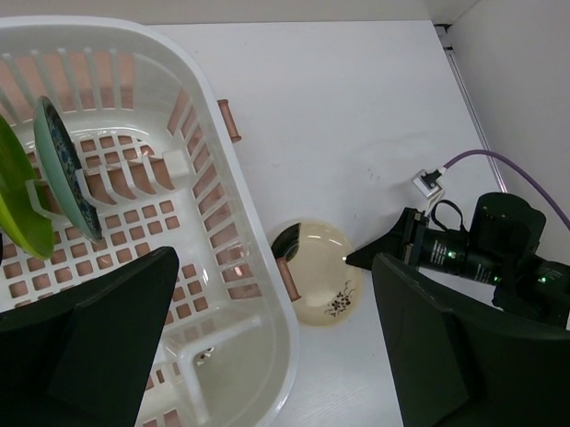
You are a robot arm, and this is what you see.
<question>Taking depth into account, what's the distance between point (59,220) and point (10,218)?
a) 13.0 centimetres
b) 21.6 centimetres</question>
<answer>a)</answer>
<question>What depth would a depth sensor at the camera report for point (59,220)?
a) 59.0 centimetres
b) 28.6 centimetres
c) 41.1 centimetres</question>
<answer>c)</answer>
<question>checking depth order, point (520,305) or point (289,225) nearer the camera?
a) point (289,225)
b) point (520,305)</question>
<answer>b)</answer>
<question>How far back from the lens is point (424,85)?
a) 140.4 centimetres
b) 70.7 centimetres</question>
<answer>b)</answer>
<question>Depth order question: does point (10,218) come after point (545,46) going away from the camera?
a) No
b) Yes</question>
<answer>a)</answer>
